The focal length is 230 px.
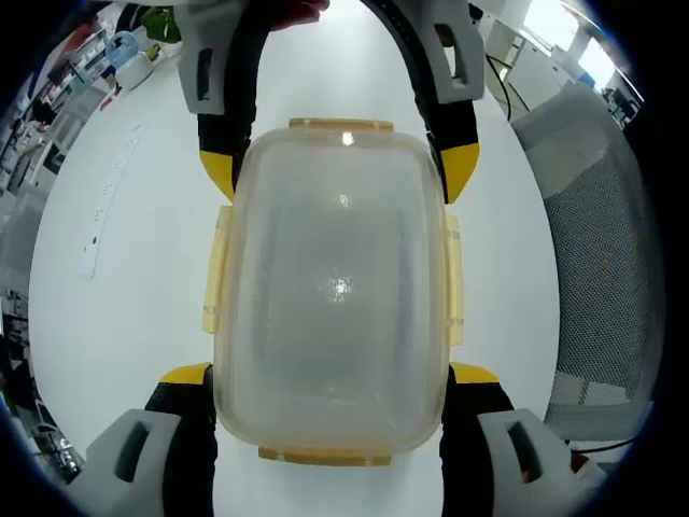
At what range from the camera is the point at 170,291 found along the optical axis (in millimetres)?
167

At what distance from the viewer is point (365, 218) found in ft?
0.461

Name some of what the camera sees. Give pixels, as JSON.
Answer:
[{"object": "yellow latches", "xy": [215, 269]}, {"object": "grey mesh chair", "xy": [591, 248]}, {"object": "power strip", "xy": [108, 205]}, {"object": "clear container", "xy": [332, 284]}, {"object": "white desk", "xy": [118, 269]}]

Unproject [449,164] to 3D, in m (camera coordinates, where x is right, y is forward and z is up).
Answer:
(0.060, 0.105, 0.053)

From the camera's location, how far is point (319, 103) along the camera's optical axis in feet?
0.701

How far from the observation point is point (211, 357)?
0.508ft

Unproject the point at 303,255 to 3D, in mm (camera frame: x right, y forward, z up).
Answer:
(-21, 135, 3)

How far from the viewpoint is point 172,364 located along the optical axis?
0.496ft

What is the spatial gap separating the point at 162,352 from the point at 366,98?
0.346m

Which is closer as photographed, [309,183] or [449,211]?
[309,183]

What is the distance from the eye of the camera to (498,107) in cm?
22.8

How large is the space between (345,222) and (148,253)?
20.4cm

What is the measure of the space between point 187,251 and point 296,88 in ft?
0.749

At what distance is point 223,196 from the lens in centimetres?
18.7

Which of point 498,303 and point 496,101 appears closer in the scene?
point 498,303

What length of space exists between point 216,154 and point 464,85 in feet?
0.438

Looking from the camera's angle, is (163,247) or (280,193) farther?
(163,247)

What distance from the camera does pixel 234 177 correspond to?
0.407ft
